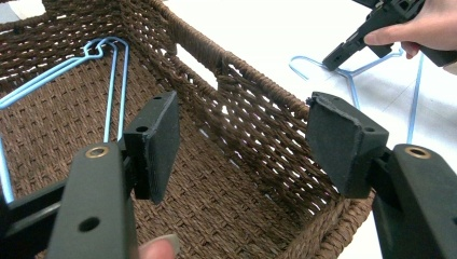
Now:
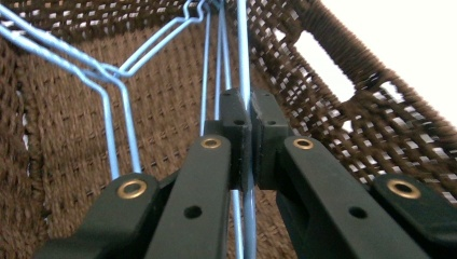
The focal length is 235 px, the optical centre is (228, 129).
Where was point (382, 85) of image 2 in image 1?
[229, 67]
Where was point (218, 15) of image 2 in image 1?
[125, 50]
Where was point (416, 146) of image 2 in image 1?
[263, 108]
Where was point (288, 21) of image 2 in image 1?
[163, 38]
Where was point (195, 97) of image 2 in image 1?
[101, 121]
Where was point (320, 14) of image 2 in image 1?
[175, 25]
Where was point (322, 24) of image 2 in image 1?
[179, 32]
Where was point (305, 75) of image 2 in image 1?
[187, 78]
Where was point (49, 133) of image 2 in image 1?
out of view
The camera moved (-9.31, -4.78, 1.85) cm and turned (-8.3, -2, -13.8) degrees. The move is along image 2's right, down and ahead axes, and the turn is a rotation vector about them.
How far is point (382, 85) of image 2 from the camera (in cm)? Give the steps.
Same point in image 1: (229, 67)
Lens distortion: small
Without the rotation = (229, 67) rotated by (8.3, 2, 13.8) degrees = (257, 32)
Shift in x = 257 - 382 = -125 px
Pixels from centre = 257 - 228 = 29 px
Depth = (focal length * move right - pixels from centre * move ahead) / shift = (235 * (-9.31) - 29 * 1.85) / (-125) = (-2187.85 - 53.65) / (-125) = -2241.5 / (-125) = 17.9 cm
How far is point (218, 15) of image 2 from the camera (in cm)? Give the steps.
Same point in image 1: (125, 50)
Lens distortion: small
Without the rotation = (125, 50) rotated by (8.3, 2, 13.8) degrees = (155, -12)
Shift in x = 155 - 218 = -63 px
Pixels from centre = 155 - 228 = -73 px
Depth = (focal length * move right - pixels from centre * move ahead) / shift = (235 * (-9.31) - (-73) * 1.85) / (-63) = (-2187.85 - (-135.05)) / (-63) = -2052.8 / (-63) = 32.6 cm
